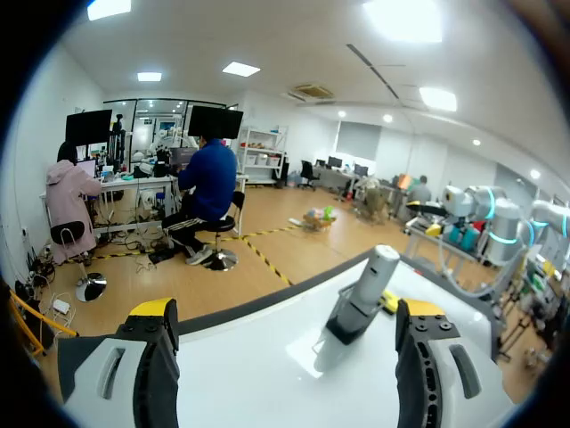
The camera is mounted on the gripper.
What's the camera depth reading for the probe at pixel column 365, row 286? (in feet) 0.9 feet
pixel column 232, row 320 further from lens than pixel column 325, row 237 no
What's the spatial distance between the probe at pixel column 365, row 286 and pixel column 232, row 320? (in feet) 0.8 feet
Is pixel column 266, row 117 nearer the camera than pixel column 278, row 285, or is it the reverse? pixel column 278, row 285
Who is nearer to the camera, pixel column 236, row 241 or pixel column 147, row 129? pixel column 236, row 241
